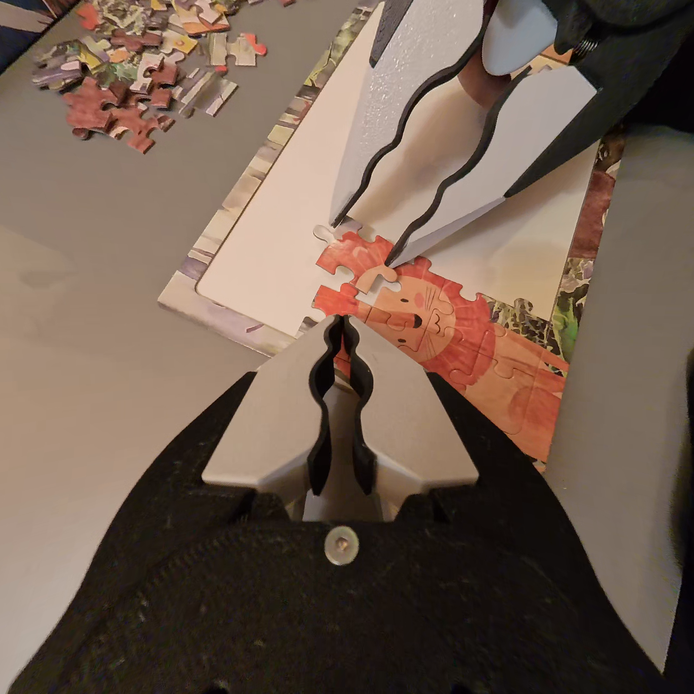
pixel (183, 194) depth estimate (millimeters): 174
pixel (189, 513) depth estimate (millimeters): 58
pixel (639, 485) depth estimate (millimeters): 144
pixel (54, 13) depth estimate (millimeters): 201
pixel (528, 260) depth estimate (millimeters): 173
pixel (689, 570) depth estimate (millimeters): 135
